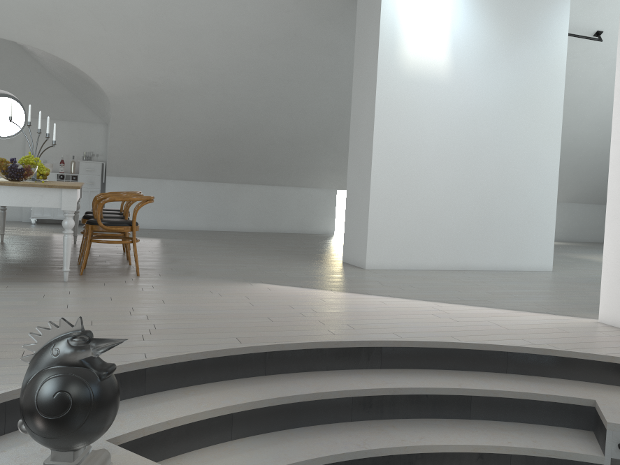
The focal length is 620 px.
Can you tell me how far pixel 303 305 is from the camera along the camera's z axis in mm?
4718

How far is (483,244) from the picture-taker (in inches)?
300

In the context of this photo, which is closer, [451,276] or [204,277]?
[204,277]

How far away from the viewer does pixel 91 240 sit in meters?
5.60

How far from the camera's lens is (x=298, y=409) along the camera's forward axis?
322 cm

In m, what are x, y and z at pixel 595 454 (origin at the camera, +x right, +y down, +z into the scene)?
(1.41, 1.10, 3.08)

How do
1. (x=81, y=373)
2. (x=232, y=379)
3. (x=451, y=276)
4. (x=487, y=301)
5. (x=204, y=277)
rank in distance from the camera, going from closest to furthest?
(x=81, y=373) → (x=232, y=379) → (x=487, y=301) → (x=204, y=277) → (x=451, y=276)

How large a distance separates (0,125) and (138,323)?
43.9 m

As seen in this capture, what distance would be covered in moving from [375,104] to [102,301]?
12.8ft

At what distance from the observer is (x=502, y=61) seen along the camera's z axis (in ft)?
24.6

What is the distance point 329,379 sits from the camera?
350cm

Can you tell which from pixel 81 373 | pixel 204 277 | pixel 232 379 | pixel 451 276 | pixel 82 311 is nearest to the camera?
pixel 81 373

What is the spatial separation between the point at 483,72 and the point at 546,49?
99cm

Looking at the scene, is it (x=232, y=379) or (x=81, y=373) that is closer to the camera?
(x=81, y=373)

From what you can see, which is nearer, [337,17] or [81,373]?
[81,373]

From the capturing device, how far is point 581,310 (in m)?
5.17

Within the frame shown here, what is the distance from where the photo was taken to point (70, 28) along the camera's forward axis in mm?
8162

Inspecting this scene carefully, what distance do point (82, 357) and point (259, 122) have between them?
847cm

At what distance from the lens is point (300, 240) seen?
10.6 m

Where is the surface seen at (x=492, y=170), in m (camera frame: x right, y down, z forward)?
(2.25, -0.77, 7.58)

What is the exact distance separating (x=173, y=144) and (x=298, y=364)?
24.9ft

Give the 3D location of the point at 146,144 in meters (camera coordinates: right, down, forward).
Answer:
(-2.74, -1.48, 10.36)

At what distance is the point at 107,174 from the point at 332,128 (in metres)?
4.03
